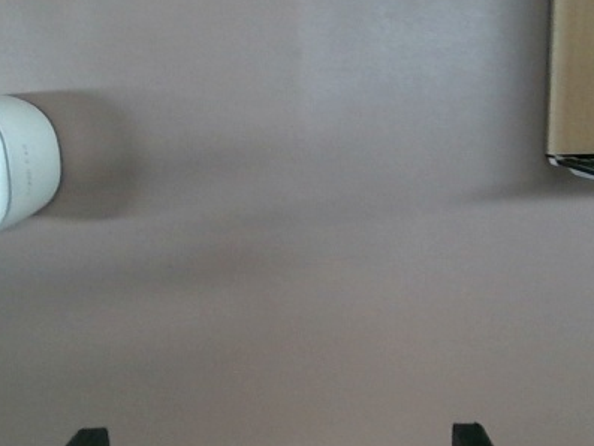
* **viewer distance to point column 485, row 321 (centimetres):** 64
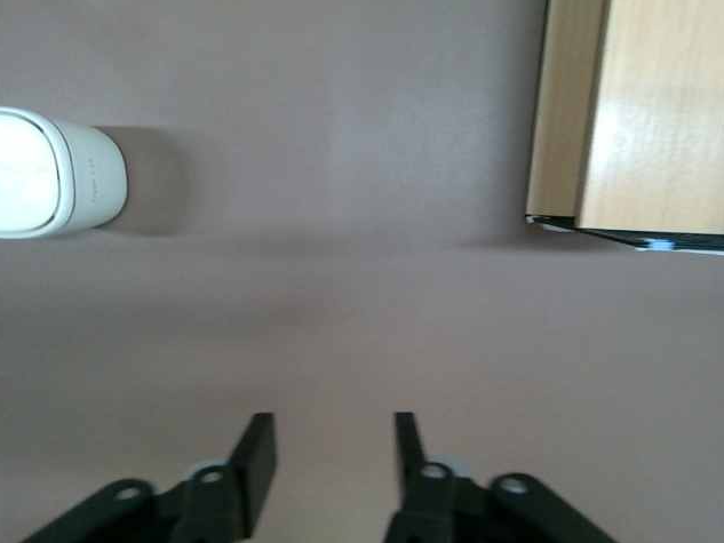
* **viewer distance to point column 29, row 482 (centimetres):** 65
